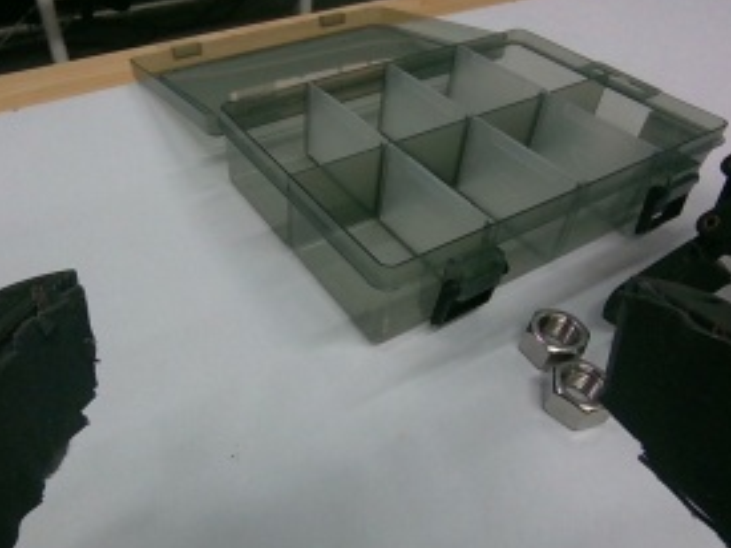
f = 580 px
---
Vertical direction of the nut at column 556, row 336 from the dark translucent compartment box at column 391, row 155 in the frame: down
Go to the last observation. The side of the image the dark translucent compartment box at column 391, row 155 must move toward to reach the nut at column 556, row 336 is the right.
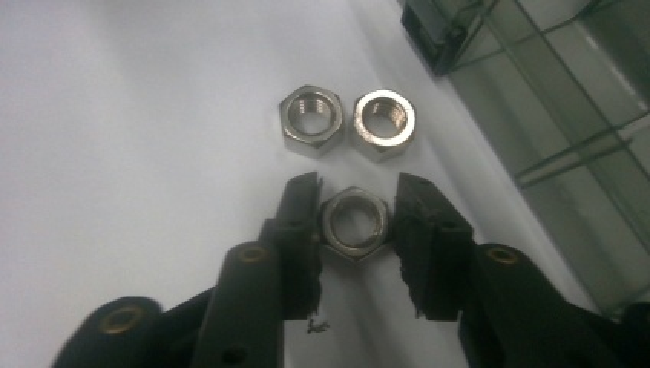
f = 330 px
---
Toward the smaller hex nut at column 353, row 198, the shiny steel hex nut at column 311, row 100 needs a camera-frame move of 12mm to the right, 32mm down and 20mm back.
